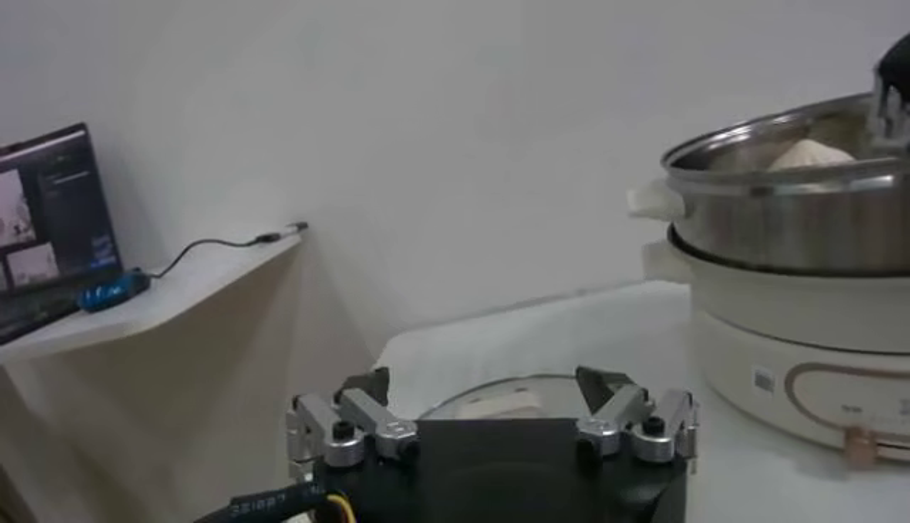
Before the grasp: does the handle near (656, 202) fit within a 4 in grip aperture? Return a boolean.
true
I'd like the distance from the camera to the handle near (656, 202). I need it in inches. Digits only.
16.0
